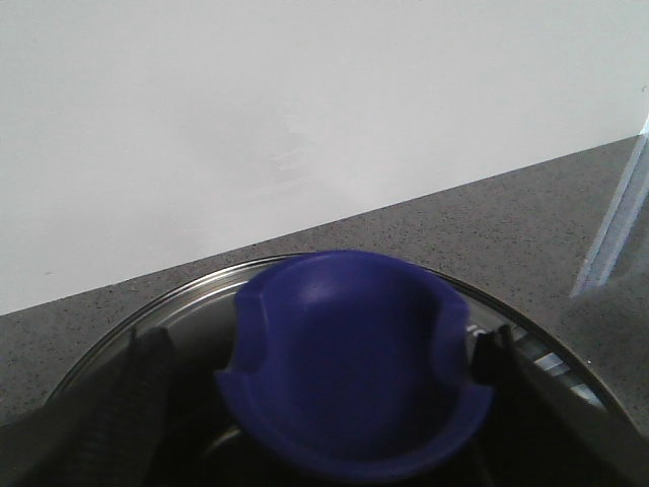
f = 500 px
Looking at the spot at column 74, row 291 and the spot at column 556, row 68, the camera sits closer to the spot at column 74, row 291.
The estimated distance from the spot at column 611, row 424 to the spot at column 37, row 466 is 8 centimetres.
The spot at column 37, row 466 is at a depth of 6 centimetres.
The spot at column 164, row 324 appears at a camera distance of 17 centimetres.
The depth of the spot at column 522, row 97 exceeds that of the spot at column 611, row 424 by 42 centimetres.
